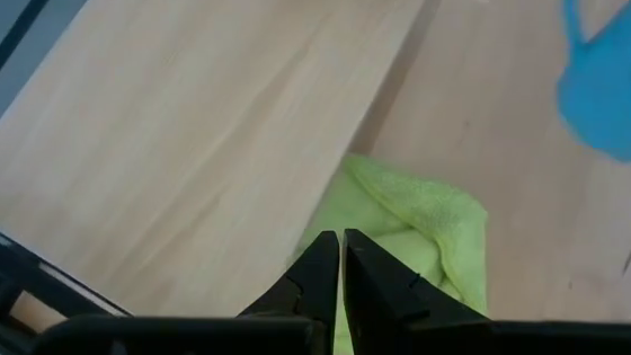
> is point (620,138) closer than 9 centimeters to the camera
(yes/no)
no
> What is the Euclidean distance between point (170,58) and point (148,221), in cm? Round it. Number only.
10
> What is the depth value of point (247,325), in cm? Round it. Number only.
3
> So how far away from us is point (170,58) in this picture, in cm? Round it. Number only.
22
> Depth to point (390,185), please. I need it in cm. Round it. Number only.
32
